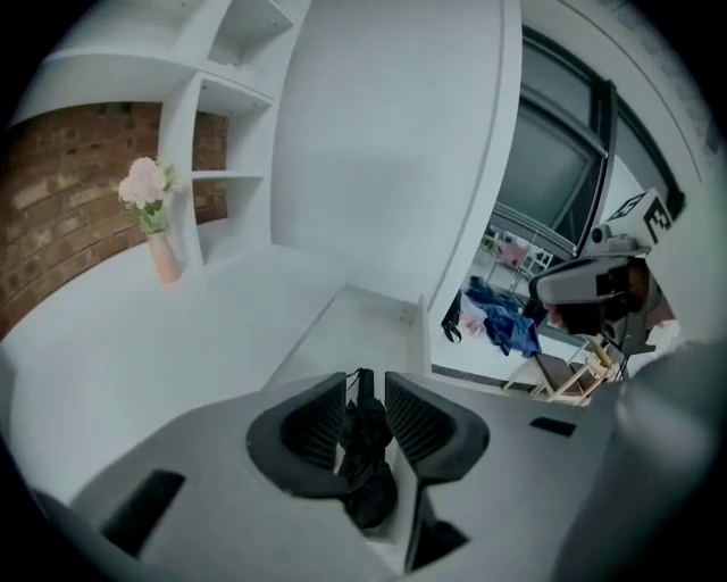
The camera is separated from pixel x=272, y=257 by 0.509 m.
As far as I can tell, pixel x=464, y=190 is 0.608 m from the camera.
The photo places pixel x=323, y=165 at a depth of 0.686 m.
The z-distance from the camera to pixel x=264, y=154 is 0.416 m.
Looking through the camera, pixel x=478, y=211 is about 0.620 m away.
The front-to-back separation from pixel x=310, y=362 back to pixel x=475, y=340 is 0.661 m.
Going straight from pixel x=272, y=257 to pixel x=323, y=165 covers 0.526 m.
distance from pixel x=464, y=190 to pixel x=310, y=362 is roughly 0.842 m
